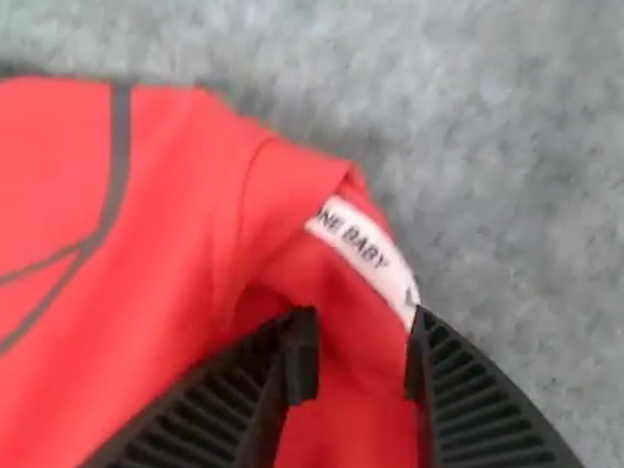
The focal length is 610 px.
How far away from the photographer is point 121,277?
129mm

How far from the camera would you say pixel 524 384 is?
0.489 feet

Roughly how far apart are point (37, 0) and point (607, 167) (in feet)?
0.446

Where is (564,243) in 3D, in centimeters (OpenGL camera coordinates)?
(6.3, -0.2, -14.9)

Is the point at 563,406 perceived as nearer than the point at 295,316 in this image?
No

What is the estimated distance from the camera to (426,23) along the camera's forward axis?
0.142m

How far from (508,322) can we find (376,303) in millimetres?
40

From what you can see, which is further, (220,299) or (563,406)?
(563,406)

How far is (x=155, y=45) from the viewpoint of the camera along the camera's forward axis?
5.30 inches

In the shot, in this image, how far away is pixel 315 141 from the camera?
0.140 meters

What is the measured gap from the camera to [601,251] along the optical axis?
150 millimetres

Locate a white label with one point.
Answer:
(364, 254)

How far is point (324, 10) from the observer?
139 millimetres

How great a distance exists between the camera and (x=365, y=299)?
13.0 centimetres

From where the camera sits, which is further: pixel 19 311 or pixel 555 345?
pixel 555 345

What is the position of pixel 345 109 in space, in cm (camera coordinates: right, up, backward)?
(0.8, 2.9, -14.0)

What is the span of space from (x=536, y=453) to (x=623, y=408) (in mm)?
83

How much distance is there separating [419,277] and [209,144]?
5.7 centimetres
